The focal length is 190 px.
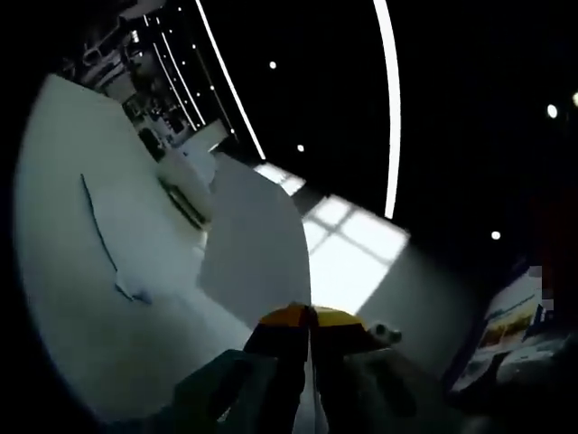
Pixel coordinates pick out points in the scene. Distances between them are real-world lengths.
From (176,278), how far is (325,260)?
8.727 ft

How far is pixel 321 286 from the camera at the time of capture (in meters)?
2.540

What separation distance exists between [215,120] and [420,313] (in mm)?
6558

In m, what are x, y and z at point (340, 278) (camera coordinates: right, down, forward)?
(0.484, 0.857, 2.543)

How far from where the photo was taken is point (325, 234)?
10.141ft

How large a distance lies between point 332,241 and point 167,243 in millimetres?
2782

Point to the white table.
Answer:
[81, 298]

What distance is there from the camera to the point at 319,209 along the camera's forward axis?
11.376 feet

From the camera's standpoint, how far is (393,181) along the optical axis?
2.139 m

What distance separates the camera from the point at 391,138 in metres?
1.766

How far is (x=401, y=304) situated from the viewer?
2059 millimetres

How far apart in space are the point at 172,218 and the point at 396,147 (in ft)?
6.768

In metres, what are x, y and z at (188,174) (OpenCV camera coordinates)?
(-0.478, -0.177, 0.660)

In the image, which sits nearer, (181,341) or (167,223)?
(181,341)

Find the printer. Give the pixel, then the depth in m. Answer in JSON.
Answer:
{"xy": [185, 185], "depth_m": 0.693}

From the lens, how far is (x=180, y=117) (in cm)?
486.3

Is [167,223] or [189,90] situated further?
[189,90]

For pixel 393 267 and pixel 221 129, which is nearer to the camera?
pixel 393 267

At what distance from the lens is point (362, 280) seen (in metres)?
2.436
